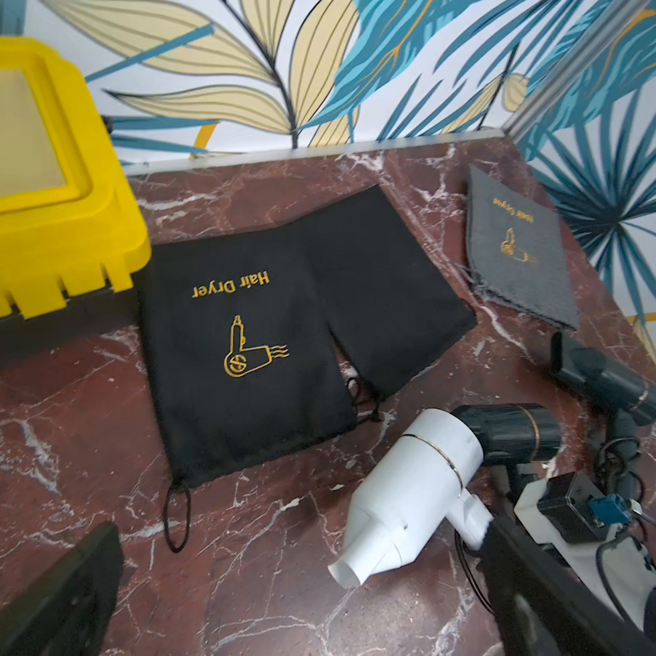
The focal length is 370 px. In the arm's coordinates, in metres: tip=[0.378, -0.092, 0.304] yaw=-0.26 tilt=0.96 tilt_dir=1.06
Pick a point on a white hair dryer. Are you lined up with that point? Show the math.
White hair dryer: at (409, 488)
Spot straight below the gripper: (199, 521)
Offset right in the picture ≈ 0.155 m
Offset up in the picture ≈ 0.023 m
Picture right, in the arm's axes = (cos(yaw), sin(yaw)) = (cos(-0.26), sin(-0.26)) = (0.966, -0.257)
Picture up, in the arm's axes = (-sin(yaw), cos(yaw)) = (0.257, 0.966)
Move = offset right × picture right + offset up × picture up = 0.155 × (0.966, -0.257) + 0.023 × (0.257, 0.966) = (0.156, -0.018) m
Target = tip + move = (0.378, -0.092) + (0.156, -0.018) = (0.534, -0.110) m
Distance to move = √(0.156² + (-0.018)²) = 0.157 m
Lined up (within 0.02 m)? 0.157 ≥ 0.02, so no
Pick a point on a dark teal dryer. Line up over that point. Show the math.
Dark teal dryer: at (511, 428)
Spot straight below the gripper: (199, 521)
Offset right in the picture ≈ 0.326 m
Offset up in the picture ≈ 0.086 m
Picture right, in the arm's axes = (cos(yaw), sin(yaw)) = (cos(-0.26), sin(-0.26)) = (0.966, -0.257)
Picture up, in the arm's axes = (-sin(yaw), cos(yaw)) = (0.257, 0.966)
Move = offset right × picture right + offset up × picture up = 0.326 × (0.966, -0.257) + 0.086 × (0.257, 0.966) = (0.337, -0.001) m
Target = tip + move = (0.378, -0.092) + (0.337, -0.001) = (0.715, -0.093) m
Distance to move = √(0.337² + (-0.001)²) = 0.337 m
Lined up to begin with (within 0.02 m)? 0.337 ≥ 0.02, so no
